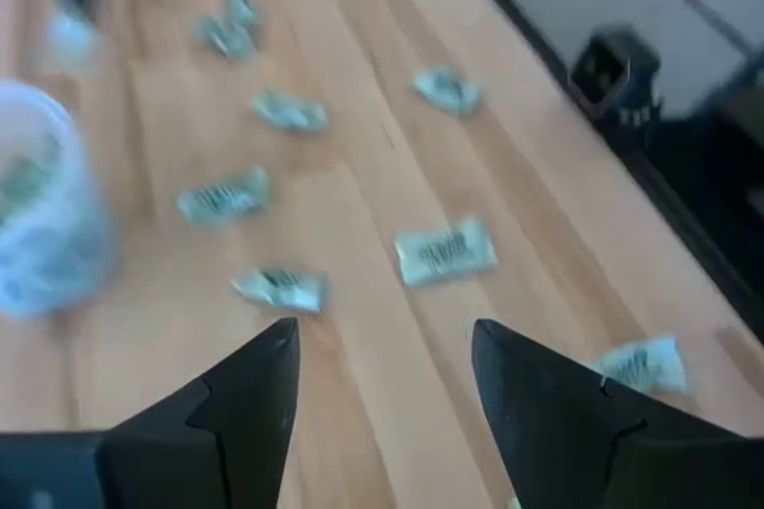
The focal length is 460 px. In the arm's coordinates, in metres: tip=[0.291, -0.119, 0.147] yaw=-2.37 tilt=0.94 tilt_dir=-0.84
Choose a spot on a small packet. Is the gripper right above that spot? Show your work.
Small packet: at (442, 255)
Where the gripper would land: (352, 454)
Error right in the picture ≈ 0.054 m
Error up in the picture ≈ 0.112 m
Picture right, in the arm's axes = (cos(yaw), sin(yaw)) = (cos(-2.37), sin(-2.37)) = (-0.717, -0.697)
Picture up, in the arm's axes = (-sin(yaw), cos(yaw)) = (0.697, -0.717)
Move = error right · picture right + error up · picture up = 0.054 · (-0.717, -0.697) + 0.112 · (0.697, -0.717) = (0.039, -0.118) m
New position = tip + move = (0.291, -0.119) + (0.039, -0.118) = (0.330, -0.237) m
Length of the move = √(0.039² + (-0.118)²) = 0.124 m
Lined up (within 0.02 m)? 0.124 ≥ 0.02, so no
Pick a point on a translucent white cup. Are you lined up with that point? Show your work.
Translucent white cup: at (23, 269)
Where the gripper would land: (352, 454)
Error right in the picture ≈ -0.152 m
Error up in the picture ≈ 0.065 m
Picture right, in the arm's axes = (cos(yaw), sin(yaw)) = (cos(-2.37), sin(-2.37)) = (-0.717, -0.697)
Picture up, in the arm's axes = (-sin(yaw), cos(yaw)) = (0.697, -0.717)
Move = error right · picture right + error up · picture up = -0.152 · (-0.717, -0.697) + 0.065 · (0.697, -0.717) = (0.154, 0.059) m
New position = tip + move = (0.291, -0.119) + (0.154, 0.059) = (0.445, -0.060) m
Length of the move = √(0.154² + 0.059²) = 0.165 m
Lined up (within 0.02 m)? 0.165 ≥ 0.02, so no
